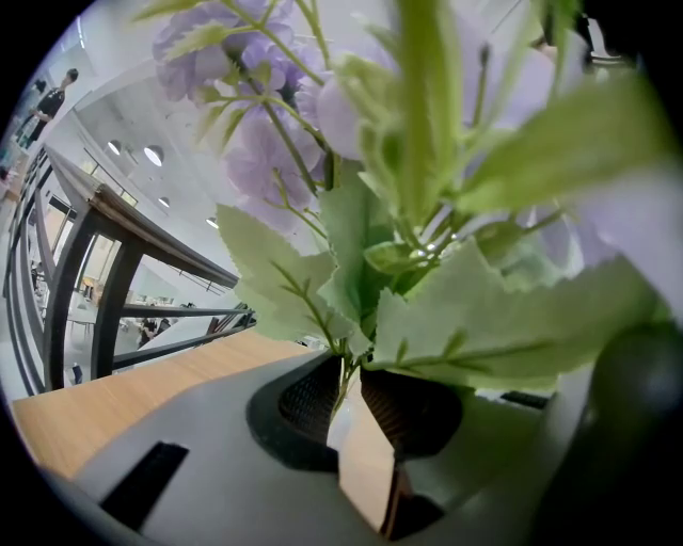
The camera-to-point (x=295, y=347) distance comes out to ninety-eight centimetres.
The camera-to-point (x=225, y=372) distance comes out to thirty-four centimetres.
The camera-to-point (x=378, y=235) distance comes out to ten centimetres.
